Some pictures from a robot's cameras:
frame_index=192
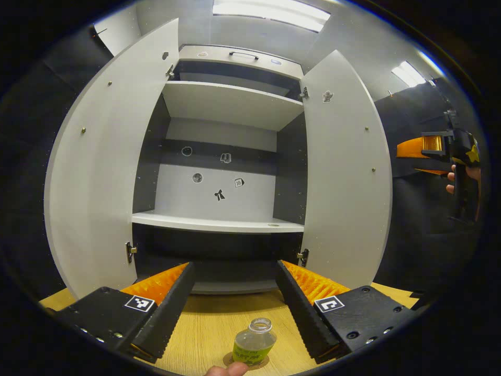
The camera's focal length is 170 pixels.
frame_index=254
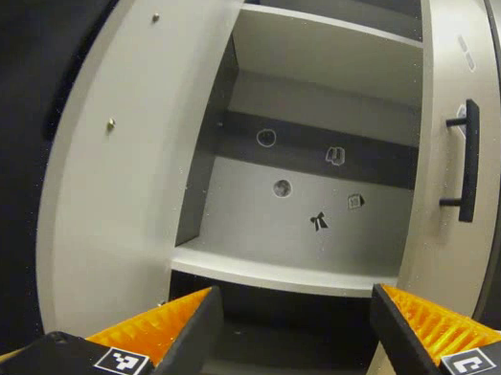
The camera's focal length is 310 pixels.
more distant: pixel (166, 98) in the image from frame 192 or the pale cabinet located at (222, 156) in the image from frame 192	the pale cabinet located at (222, 156) in the image from frame 192
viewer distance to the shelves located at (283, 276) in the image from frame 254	17 inches
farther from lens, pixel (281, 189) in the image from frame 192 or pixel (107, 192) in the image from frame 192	pixel (281, 189) in the image from frame 192
